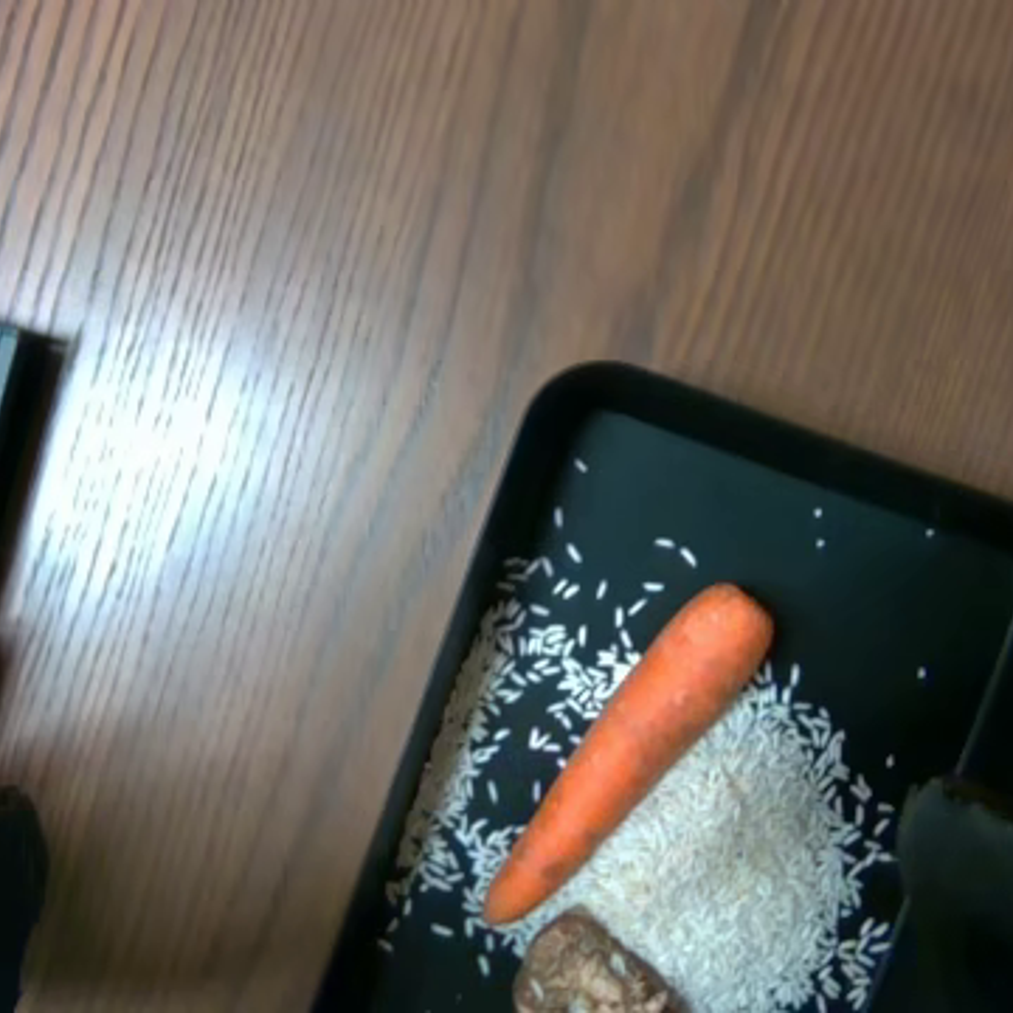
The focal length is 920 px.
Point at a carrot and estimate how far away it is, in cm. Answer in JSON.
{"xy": [702, 659], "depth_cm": 27.8}
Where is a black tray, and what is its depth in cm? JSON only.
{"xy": [913, 575], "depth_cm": 29.9}
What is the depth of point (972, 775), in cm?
29.9
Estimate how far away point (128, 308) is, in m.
0.310
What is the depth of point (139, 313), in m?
0.310
